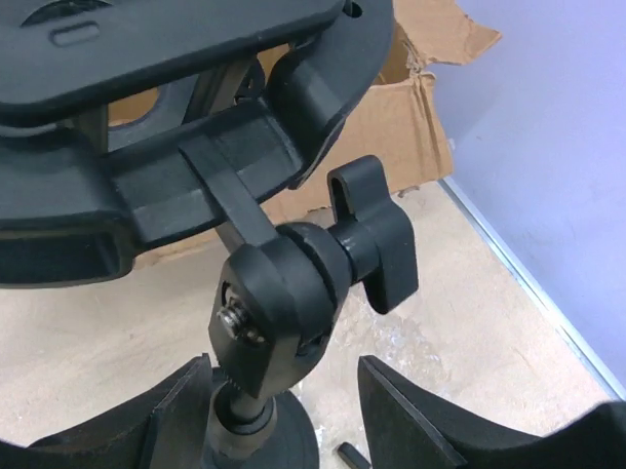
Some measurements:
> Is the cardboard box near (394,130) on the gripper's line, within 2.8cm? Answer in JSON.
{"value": false}
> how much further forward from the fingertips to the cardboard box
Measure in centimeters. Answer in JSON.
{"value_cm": 16.1}
